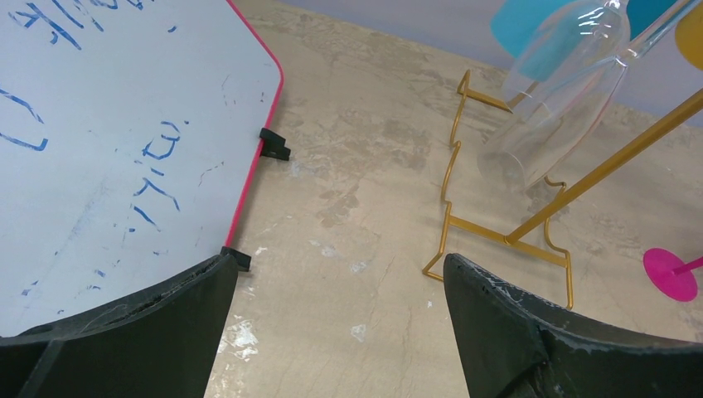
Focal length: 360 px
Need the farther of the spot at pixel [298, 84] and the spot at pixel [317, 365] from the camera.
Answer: The spot at pixel [298, 84]
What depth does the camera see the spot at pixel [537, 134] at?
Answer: About 290mm
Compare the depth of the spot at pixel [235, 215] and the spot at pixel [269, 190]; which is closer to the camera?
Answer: The spot at pixel [235, 215]
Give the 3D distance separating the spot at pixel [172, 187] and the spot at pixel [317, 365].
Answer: About 207mm
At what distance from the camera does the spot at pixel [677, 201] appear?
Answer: About 560mm
